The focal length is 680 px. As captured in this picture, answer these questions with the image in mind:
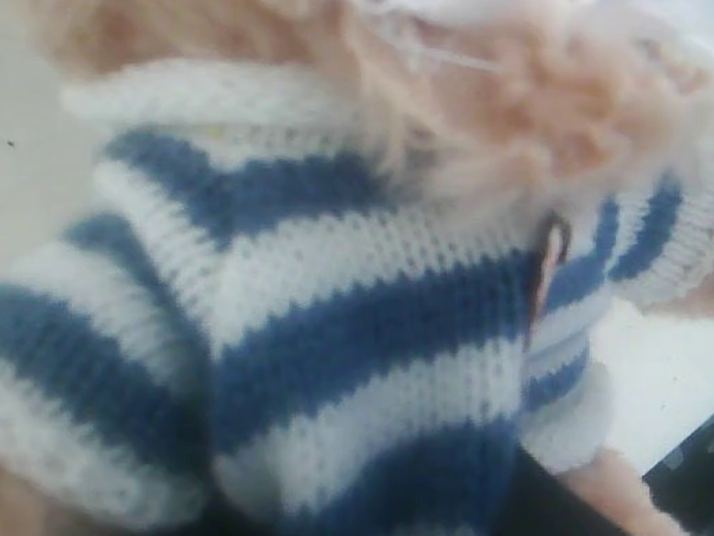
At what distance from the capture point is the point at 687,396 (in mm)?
379

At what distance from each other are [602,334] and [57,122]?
0.267 m

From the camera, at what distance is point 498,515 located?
2.85 inches

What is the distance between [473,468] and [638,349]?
315mm

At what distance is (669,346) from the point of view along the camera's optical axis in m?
0.368

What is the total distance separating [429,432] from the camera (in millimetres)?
79

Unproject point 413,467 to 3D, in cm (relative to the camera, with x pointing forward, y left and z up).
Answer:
(7.8, -0.6, -2.3)

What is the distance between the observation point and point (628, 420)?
363mm

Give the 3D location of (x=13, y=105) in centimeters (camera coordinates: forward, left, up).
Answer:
(22.0, 11.0, 5.2)

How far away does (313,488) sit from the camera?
0.246 ft

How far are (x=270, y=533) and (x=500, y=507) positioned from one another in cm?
2.4

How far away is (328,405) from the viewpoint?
79 millimetres

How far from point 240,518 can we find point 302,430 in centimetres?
1.2

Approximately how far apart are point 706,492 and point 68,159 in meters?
0.465

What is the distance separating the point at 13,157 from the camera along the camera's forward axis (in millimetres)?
222

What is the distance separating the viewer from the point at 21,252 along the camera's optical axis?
22.7cm

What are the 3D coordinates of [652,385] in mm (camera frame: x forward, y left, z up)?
(366, -157, -63)
